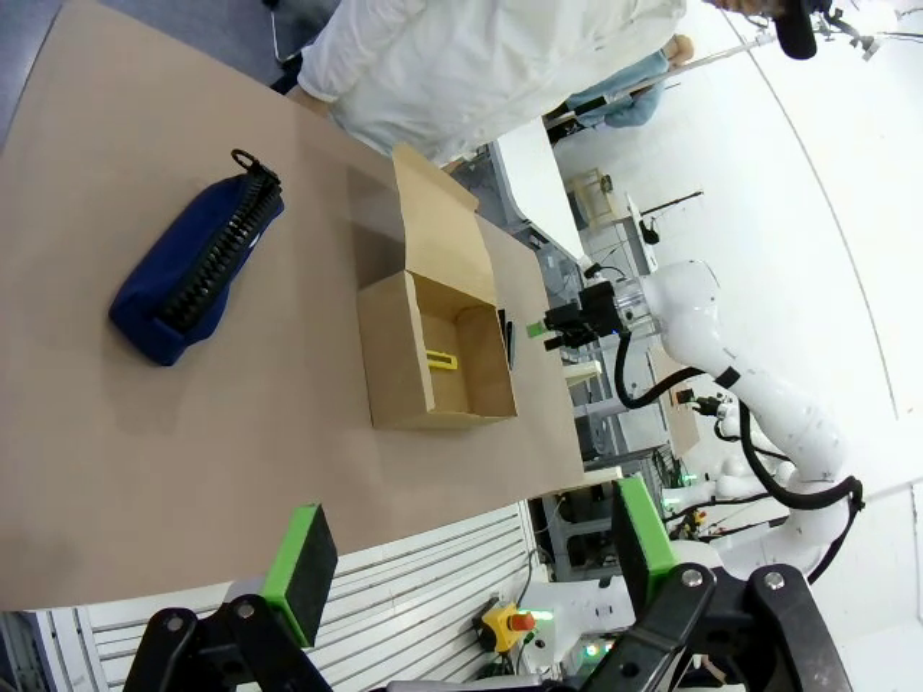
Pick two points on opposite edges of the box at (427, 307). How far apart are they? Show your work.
Physical size ≈ 39.7 cm
Opposite edges: (402, 145), (446, 427)
Apparent size = √((446 - 402)² + (427 - 145)²) = 285 px
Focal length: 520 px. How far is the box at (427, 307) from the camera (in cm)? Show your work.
Distance = focal length · physical size / apparent size = 520 · 39.7 / 285 = 72.4 cm
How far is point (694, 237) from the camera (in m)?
4.161
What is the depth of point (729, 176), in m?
3.999
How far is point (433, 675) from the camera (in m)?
0.769
